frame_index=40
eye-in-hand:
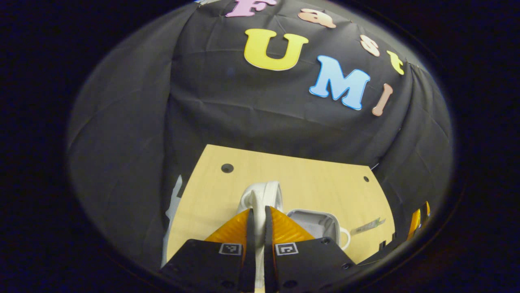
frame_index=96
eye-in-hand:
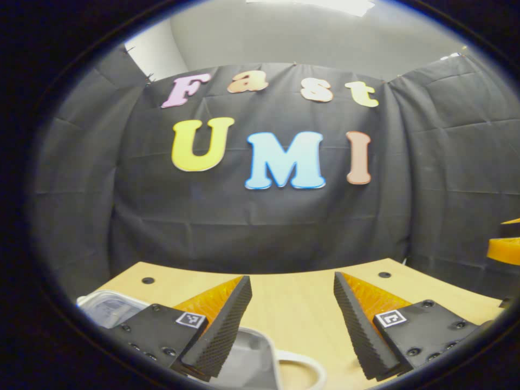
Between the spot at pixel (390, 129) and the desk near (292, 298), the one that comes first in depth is the desk near (292, 298).
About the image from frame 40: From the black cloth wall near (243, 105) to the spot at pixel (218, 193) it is 63.3 cm.
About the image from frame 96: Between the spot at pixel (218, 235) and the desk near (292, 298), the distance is 55.8 cm.
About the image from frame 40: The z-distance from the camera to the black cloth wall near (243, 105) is 82.4 cm.
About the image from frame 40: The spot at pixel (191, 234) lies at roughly 33.9 cm from the camera.
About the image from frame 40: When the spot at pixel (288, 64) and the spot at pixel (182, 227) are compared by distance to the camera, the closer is the spot at pixel (182, 227).
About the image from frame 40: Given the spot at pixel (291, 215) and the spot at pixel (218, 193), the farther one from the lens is the spot at pixel (218, 193).
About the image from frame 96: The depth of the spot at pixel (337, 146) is 89.5 cm.
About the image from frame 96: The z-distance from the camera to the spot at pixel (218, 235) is 88.1 cm.
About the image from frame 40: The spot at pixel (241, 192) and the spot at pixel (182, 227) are 31.6 cm apart.
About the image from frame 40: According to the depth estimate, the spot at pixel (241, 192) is 54.9 cm from the camera.
